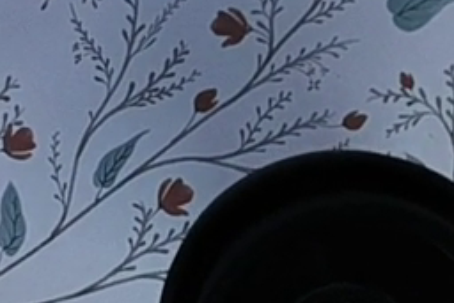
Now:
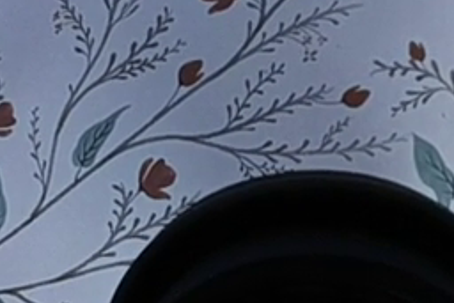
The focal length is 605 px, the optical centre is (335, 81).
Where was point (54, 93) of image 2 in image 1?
[74, 118]
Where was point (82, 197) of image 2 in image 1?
[103, 215]
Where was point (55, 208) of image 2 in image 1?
[76, 226]
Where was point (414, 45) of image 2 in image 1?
[404, 75]
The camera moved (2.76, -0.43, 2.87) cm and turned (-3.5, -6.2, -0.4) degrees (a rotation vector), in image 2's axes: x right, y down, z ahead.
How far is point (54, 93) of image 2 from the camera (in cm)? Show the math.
In image 1: (74, 118)
Lens distortion: too large to triangulate
Depth ≈ 22.2 cm
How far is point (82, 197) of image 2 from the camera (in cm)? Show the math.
In image 1: (103, 215)
Lens distortion: too large to triangulate
Depth ≈ 21.8 cm
